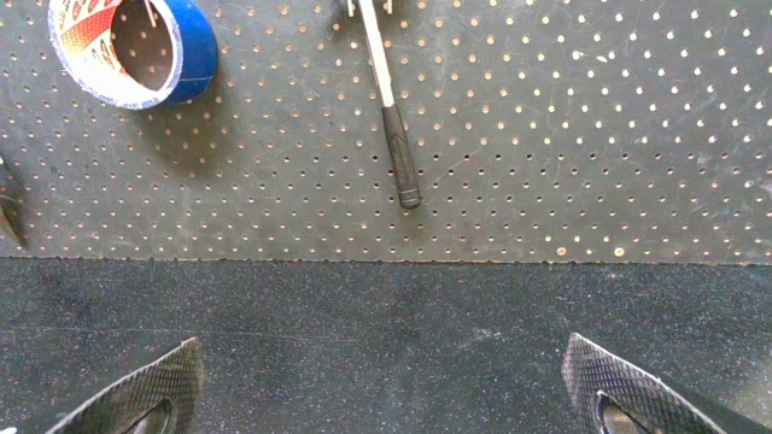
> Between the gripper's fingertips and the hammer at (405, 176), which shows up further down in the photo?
the gripper's fingertips
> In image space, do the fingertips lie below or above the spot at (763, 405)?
above
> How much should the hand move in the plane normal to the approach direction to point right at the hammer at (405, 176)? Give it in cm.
1.4 right / 5.3 down
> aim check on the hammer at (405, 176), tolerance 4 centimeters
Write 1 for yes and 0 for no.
0
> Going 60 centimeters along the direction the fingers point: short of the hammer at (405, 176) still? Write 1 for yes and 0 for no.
0
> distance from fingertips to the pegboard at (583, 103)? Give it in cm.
28.3
